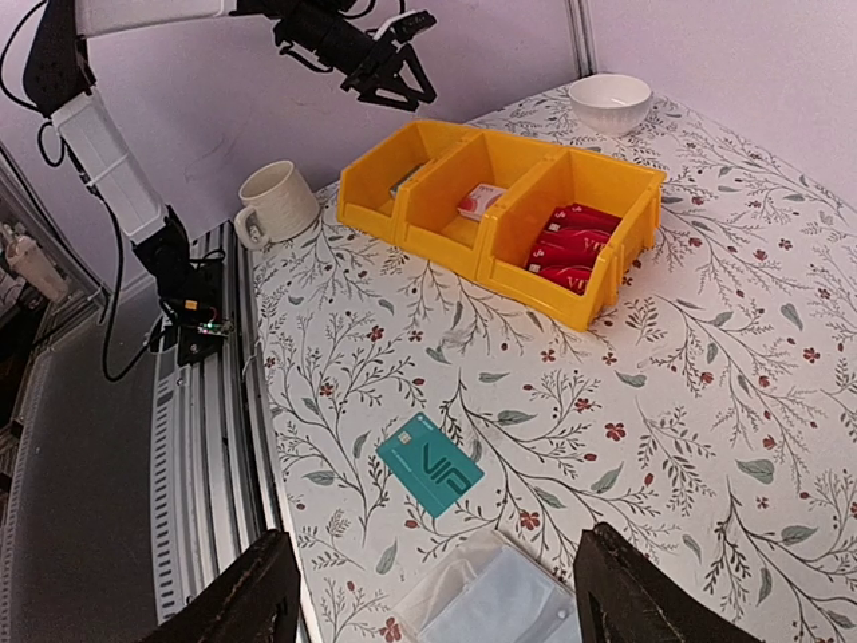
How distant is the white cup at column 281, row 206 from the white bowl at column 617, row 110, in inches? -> 18
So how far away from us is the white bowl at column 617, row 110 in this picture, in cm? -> 51
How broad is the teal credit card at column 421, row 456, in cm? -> 5
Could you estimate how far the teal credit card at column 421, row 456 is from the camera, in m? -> 0.37
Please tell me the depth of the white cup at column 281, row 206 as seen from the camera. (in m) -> 0.60
